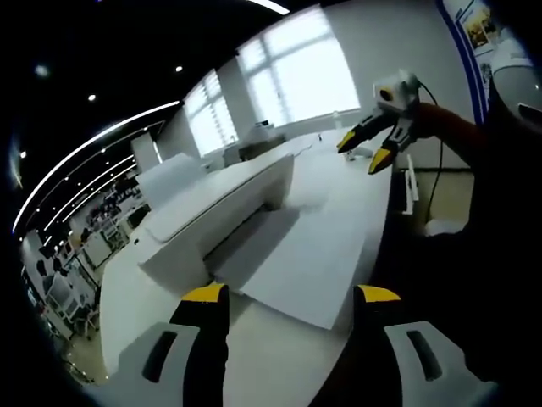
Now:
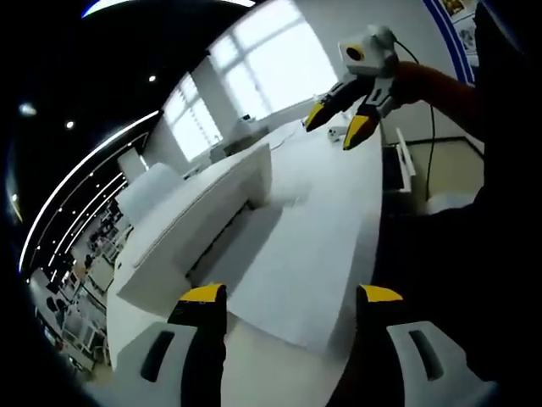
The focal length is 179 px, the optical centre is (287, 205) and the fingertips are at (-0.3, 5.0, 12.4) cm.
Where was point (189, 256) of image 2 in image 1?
[206, 246]
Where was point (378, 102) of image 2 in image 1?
[399, 139]
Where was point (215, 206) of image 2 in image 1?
[237, 205]
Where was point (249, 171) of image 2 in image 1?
[272, 178]
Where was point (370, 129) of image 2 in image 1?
[390, 160]
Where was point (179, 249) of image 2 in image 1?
[198, 241]
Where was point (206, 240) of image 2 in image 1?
[223, 233]
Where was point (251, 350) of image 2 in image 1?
[260, 329]
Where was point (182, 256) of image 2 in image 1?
[200, 245]
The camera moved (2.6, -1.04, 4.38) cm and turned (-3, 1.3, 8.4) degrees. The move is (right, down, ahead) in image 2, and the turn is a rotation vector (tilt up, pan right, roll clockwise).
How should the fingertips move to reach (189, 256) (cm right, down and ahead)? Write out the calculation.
In image 1: (206, 246)
Lens distortion: too large to triangulate
Depth by eye ≈ 29.1 cm
Right of the camera ≈ -18.5 cm
Down from the camera ≈ 9.6 cm
Offset = (right, down, depth) − fingertips = (-18.5, 9.6, 29.1) − (-0.3, 5.0, 12.4) = (-18.2, 4.6, 16.7) cm
Between the fingers? no
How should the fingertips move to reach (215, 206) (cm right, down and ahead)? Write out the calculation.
In image 1: (237, 205)
Lens distortion: too large to triangulate
Depth by eye ≈ 27.2 cm
Right of the camera ≈ -11.6 cm
Down from the camera ≈ 0.2 cm
Offset = (right, down, depth) − fingertips = (-11.6, 0.2, 27.2) − (-0.3, 5.0, 12.4) = (-11.3, -4.8, 14.8) cm
Between the fingers? no
